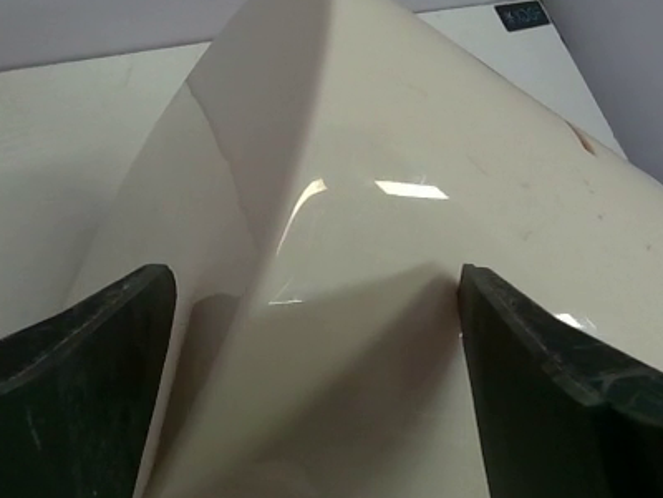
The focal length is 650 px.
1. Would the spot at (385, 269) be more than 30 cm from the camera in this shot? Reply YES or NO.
NO
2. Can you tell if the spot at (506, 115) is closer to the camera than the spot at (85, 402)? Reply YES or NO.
NO
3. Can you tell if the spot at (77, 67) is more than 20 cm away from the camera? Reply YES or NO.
YES
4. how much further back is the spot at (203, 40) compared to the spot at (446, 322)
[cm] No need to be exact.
30 cm
